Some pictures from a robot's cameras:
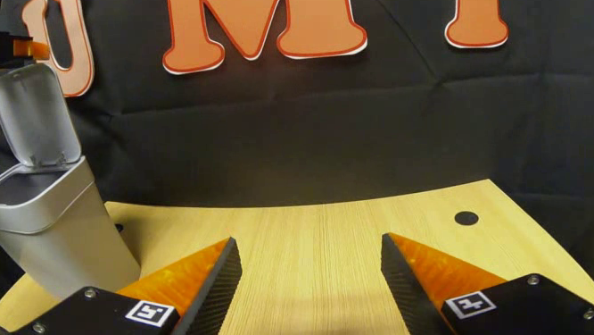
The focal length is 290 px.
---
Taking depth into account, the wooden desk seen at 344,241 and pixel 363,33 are 52.0 cm apart.
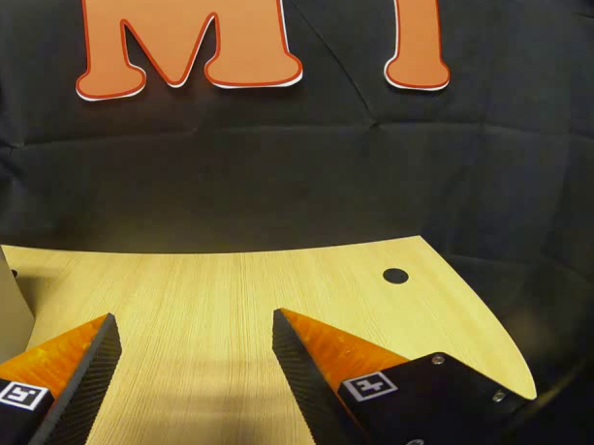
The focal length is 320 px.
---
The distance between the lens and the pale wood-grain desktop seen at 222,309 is 61.0 cm.
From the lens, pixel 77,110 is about 43.5 cm away.
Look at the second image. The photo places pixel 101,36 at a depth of 36.8 cm.
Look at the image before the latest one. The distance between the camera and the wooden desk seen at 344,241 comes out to 65.5 cm.
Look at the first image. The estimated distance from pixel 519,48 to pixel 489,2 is 16.1 cm.
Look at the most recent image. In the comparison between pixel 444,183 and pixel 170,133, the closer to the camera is pixel 170,133.
